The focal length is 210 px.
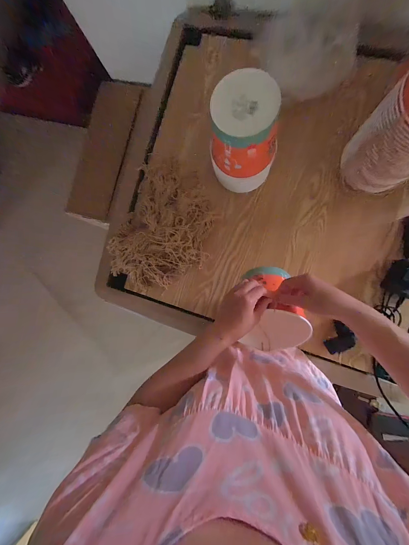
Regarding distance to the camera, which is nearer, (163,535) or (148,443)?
(163,535)

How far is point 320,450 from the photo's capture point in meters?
0.238

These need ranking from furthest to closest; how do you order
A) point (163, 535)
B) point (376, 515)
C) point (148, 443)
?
point (148, 443), point (376, 515), point (163, 535)

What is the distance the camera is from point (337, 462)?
0.748ft

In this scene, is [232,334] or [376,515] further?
[232,334]

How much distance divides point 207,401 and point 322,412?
0.152 meters

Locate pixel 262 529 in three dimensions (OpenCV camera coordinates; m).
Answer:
(0.047, 0.208, 0.174)

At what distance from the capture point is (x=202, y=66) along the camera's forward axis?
2.089 feet

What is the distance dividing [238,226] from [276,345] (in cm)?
34.5

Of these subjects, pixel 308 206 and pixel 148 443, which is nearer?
pixel 148 443

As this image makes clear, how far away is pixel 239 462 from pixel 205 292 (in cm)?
41.4

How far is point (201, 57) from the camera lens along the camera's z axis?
62.9cm

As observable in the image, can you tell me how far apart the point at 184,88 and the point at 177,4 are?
207 mm

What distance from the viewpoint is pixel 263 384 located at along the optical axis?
0.339 m

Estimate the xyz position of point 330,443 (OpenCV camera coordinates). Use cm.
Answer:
(14.4, 19.6, 24.5)

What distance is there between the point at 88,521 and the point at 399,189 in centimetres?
82.7

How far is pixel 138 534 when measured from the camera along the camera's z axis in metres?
0.170

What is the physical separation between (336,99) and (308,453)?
0.812 meters

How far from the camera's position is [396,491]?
0.215 metres

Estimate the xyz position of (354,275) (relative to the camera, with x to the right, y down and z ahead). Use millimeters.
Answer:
(391, 8, 558)

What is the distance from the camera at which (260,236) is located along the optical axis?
0.595 meters

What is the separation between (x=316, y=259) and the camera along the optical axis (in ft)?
1.866

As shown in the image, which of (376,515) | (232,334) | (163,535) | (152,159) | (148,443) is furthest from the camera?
(152,159)
